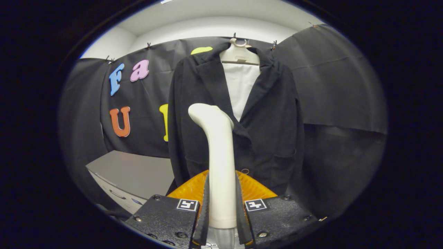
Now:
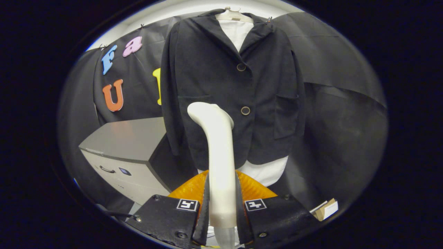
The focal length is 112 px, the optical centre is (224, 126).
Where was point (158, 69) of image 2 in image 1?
[165, 105]
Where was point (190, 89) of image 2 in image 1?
[197, 153]
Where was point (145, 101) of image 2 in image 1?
[152, 135]
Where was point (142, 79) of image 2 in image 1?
[148, 112]
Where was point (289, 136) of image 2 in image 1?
[284, 184]
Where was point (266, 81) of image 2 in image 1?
[266, 143]
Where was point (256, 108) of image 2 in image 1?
[254, 168]
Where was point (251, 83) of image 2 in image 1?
[252, 148]
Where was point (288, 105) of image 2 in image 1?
[285, 161]
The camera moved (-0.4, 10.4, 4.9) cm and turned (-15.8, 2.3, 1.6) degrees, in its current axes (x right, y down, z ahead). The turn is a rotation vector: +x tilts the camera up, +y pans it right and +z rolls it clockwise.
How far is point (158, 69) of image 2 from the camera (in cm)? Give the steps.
Same point in image 1: (165, 105)
Lens distortion: too large to triangulate
Depth ≈ 56.1 cm
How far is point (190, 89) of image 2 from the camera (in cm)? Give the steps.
Same point in image 1: (197, 153)
Lens distortion: too large to triangulate
Depth ≈ 24.0 cm
